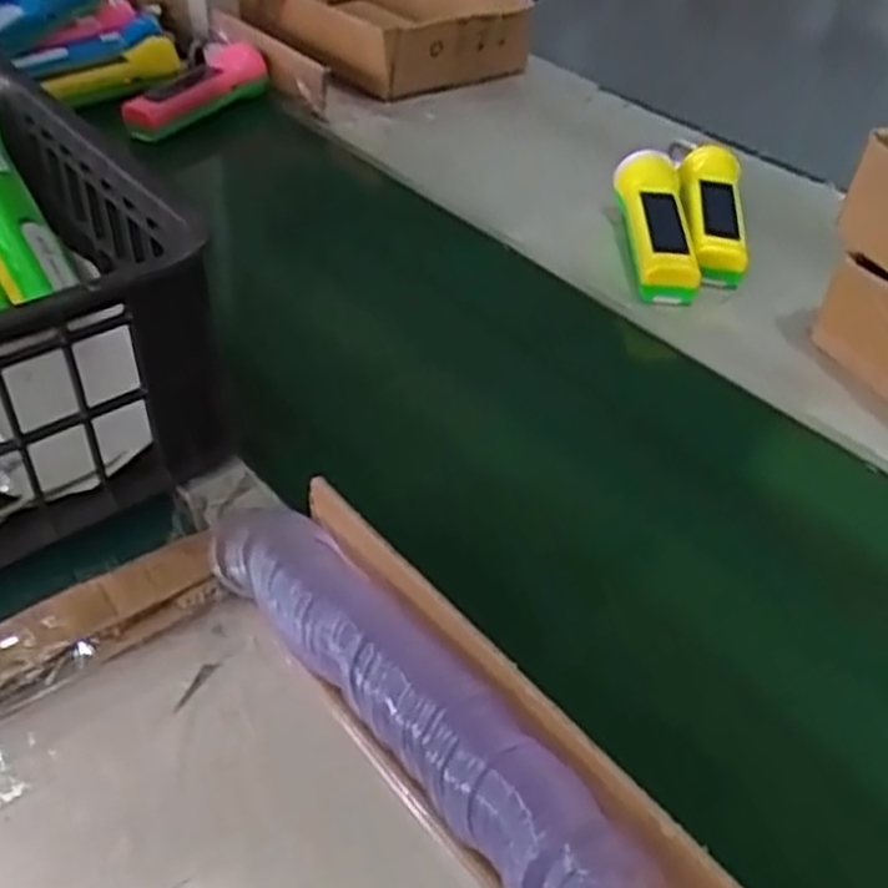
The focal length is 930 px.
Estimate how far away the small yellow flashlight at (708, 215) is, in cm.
75.3
